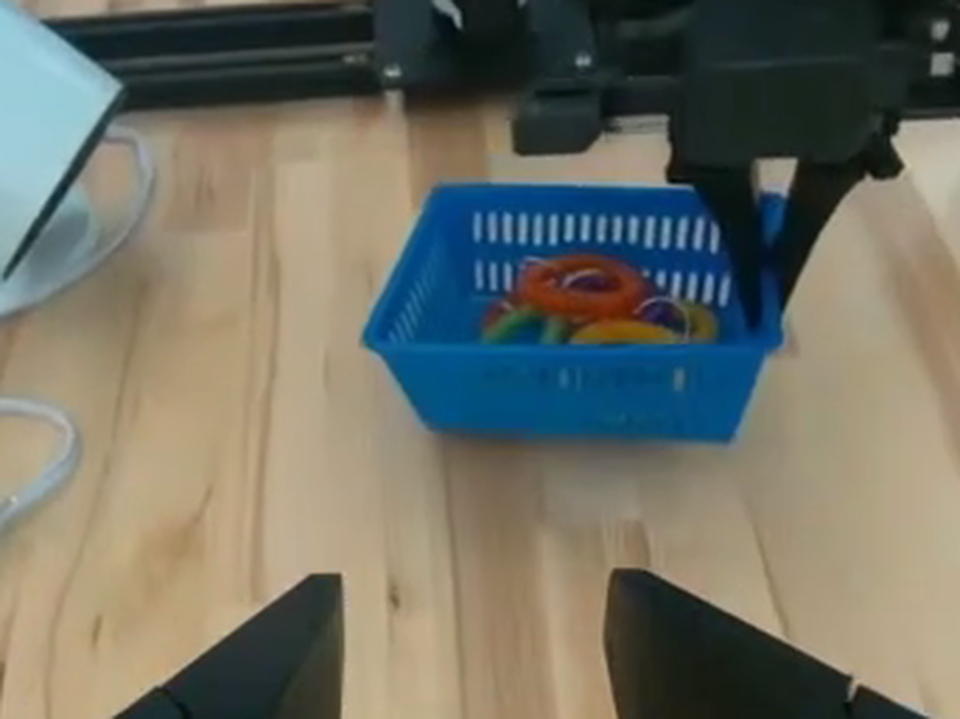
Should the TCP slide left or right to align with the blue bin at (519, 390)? Right, that's it.
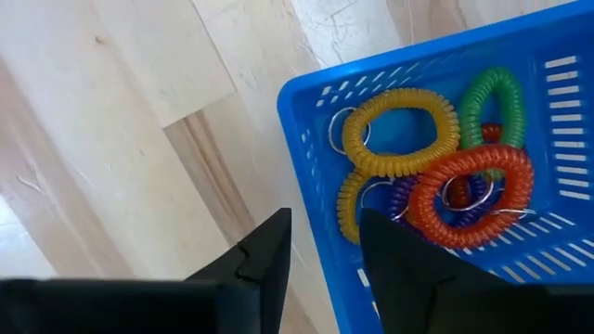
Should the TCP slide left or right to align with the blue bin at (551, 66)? Right, that's it.
